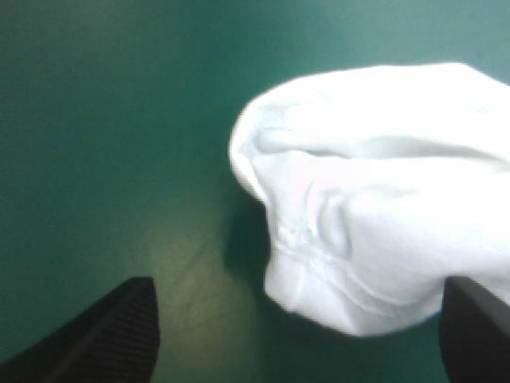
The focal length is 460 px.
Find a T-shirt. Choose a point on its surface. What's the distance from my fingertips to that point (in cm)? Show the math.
Where the fingertips would meet: pixel (303, 309), depth ≈ 12.0 cm
T-shirt: pixel (424, 221), depth ≈ 11.6 cm
Ahead = object depth - fingertip depth = 11.6 - 12.0 = -0.4 cm
Right of the fingertips ≈ 3.0 cm
Down from the fingertips ≈ -2.3 cm
Distance = √(ahead² + right² + down²) = √((-0.4)² + 3.0² + (-2.3)²) = 3.8 cm
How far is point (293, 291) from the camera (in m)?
0.125
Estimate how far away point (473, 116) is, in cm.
12.9
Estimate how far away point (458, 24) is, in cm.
14.5
